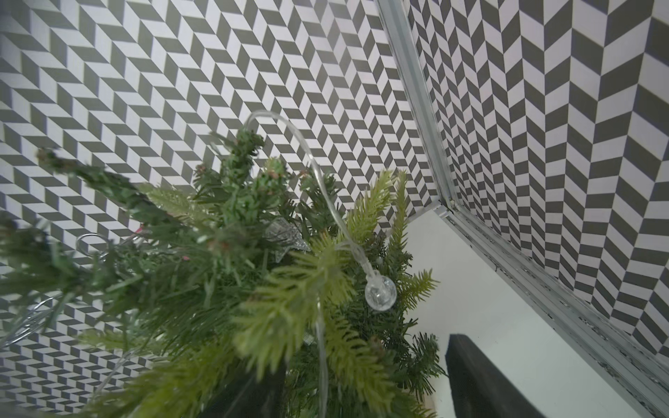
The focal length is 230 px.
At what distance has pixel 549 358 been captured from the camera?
1.097ft

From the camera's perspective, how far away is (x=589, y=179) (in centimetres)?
25.5

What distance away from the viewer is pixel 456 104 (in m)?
0.395

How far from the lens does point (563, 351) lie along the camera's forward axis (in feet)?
1.095

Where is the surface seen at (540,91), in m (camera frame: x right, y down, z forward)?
(0.215, -0.122, 0.251)

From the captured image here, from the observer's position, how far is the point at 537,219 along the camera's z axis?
0.366 m

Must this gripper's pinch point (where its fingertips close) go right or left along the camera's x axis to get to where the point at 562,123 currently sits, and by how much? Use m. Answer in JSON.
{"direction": "right", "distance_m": 0.236}

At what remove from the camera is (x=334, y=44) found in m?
0.389

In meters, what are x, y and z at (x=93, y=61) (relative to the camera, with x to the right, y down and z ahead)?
(-0.344, -0.196, 0.326)

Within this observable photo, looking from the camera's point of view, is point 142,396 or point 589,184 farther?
point 589,184

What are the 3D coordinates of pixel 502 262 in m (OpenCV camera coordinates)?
(0.315, 0.090, 0.454)

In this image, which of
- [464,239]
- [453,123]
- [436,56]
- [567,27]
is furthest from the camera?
[464,239]

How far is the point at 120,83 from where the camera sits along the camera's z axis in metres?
0.345

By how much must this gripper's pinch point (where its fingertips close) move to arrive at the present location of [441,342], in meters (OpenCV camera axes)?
(0.176, 0.161, 0.314)

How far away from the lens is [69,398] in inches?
23.87

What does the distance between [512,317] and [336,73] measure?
484 millimetres

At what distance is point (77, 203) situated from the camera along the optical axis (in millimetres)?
415

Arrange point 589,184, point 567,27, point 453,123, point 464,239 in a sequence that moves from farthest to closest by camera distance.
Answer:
point 464,239
point 453,123
point 589,184
point 567,27

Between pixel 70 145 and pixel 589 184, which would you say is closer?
pixel 589 184

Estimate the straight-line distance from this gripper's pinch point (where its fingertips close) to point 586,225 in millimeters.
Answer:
365

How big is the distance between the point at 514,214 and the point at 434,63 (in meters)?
0.281

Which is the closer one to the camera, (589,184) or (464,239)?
(589,184)

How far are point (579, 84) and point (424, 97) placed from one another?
0.275 m

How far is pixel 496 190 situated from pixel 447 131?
13.9 centimetres

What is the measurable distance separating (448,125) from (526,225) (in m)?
0.216

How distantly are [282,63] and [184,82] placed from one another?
0.153m

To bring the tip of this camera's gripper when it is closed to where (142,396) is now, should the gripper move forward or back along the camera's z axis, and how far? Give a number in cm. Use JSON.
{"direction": "back", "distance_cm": 3.0}
